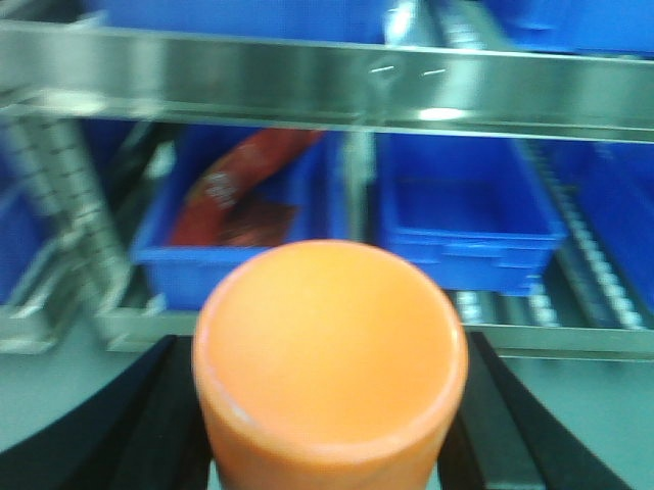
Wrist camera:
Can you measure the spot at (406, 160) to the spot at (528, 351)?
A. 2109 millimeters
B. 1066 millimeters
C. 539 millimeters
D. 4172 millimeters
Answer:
C.
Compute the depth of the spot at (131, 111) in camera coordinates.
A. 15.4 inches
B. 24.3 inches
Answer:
B.
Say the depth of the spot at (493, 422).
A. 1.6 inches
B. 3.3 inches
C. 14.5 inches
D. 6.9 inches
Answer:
B.
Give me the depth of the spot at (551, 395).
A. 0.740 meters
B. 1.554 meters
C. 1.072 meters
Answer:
C.
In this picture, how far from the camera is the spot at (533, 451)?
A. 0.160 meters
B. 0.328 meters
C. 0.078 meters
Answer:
C.
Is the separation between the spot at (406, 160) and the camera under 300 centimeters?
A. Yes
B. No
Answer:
A.
